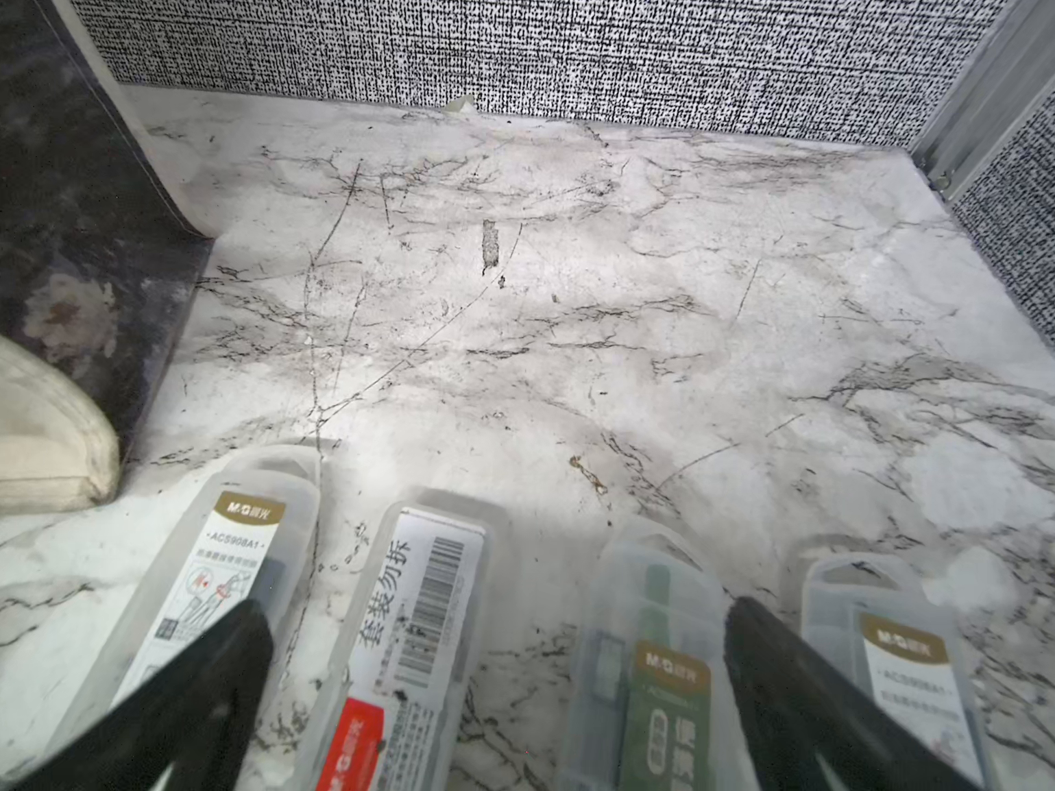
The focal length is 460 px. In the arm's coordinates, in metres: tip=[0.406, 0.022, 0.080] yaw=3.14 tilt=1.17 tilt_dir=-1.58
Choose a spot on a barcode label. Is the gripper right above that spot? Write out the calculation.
Barcode label: pixel (424, 628)
Spot straight below the gripper: (497, 691)
Gap right in the image ≈ -0.022 m
Gap up in the image ≈ 0.013 m
Image right, in the arm's axes = (cos(yaw), sin(yaw)) = (cos(3.14), sin(3.14)) = (-1.000, 0.002)
Image up, in the arm's axes = (-sin(yaw), cos(yaw)) = (-0.002, -1.000)
Move = gap right × image right + gap up × image up = -0.022 × (-1.000, 0.002) + 0.013 × (-0.002, -1.000) = (0.022, -0.013) m
Target = tip + move = (0.406, 0.022) + (0.022, -0.013) = (0.428, 0.009) m
Length of the move = √(0.022² + (-0.013)²) = 0.026 m
Lined up (within 0.02 m)? 0.026 ≥ 0.02, so no
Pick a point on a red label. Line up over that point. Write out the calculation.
Red label: pixel (356, 746)
Spot straight below the gripper: (497, 691)
Gap right in the image ≈ -0.038 m
Gap up in the image ≈ -0.014 m
Image right, in the arm's axes = (cos(yaw), sin(yaw)) = (cos(3.14), sin(3.14)) = (-1.000, 0.002)
Image up, in the arm's axes = (-sin(yaw), cos(yaw)) = (-0.002, -1.000)
Move = gap right × image right + gap up × image up = -0.038 × (-1.000, 0.002) + (-0.014) × (-0.002, -1.000) = (0.038, 0.014) m
Target = tip + move = (0.406, 0.022) + (0.038, 0.014) = (0.444, 0.036) m
Length of the move = √(0.038² + 0.014²) = 0.040 m
Lined up before the move (within 0.02 m)? 0.040 ≥ 0.02, so no
